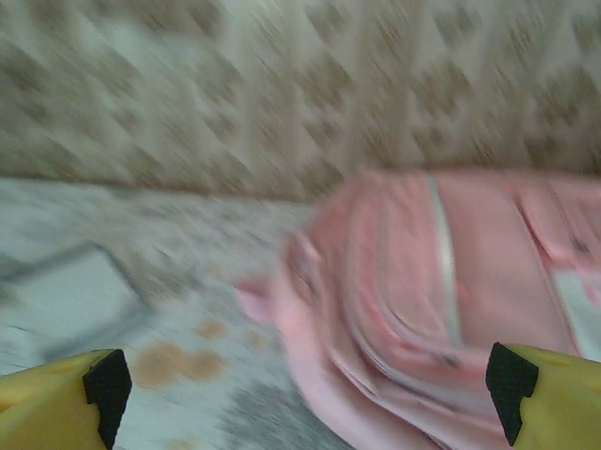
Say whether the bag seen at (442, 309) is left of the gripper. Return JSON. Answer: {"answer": false}
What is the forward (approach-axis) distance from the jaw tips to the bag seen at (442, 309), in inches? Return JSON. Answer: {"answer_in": 6.1}
